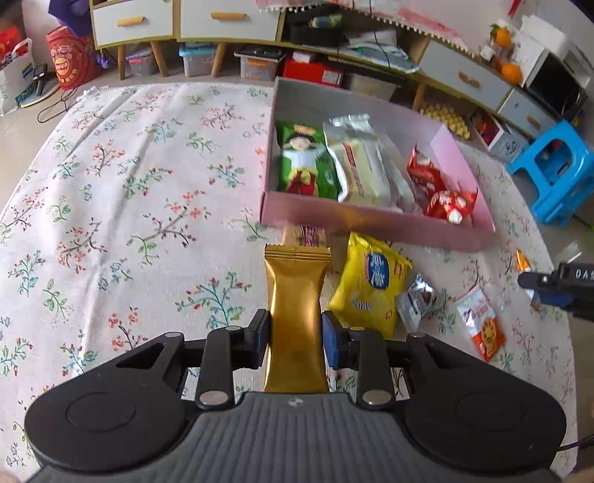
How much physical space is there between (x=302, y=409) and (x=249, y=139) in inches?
11.07

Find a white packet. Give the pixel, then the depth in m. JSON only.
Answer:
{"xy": [365, 167], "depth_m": 0.228}

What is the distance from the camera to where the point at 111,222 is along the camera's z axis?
207mm

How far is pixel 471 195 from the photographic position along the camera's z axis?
21.4 centimetres

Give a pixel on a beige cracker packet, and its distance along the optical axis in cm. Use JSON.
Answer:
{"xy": [306, 235], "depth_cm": 21.2}

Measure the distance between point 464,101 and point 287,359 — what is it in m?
1.605

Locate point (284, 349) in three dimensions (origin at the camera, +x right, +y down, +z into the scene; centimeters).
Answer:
(-0.4, 4.5, 12.5)

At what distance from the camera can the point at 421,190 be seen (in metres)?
0.270

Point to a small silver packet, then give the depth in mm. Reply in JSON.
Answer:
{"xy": [417, 301], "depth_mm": 202}

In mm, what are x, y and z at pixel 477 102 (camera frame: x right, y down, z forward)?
(799, -654, 873)

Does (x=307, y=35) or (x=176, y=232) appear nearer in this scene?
(x=176, y=232)

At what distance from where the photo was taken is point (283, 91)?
29.6 centimetres

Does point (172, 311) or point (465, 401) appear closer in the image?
point (465, 401)

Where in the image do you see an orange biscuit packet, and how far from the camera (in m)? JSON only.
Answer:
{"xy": [482, 327], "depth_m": 0.215}

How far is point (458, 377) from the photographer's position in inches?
2.42

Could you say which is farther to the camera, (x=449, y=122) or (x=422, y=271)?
(x=449, y=122)

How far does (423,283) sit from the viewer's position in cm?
22.5

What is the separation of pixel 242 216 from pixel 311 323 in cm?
13.1

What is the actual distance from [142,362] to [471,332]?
0.865 feet

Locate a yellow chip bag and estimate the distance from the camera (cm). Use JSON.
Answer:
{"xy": [371, 285], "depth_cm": 20.2}

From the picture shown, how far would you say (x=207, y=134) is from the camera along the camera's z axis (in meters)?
0.277

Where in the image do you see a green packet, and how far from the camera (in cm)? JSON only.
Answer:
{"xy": [303, 167], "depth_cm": 21.2}

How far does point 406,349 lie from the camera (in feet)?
0.294
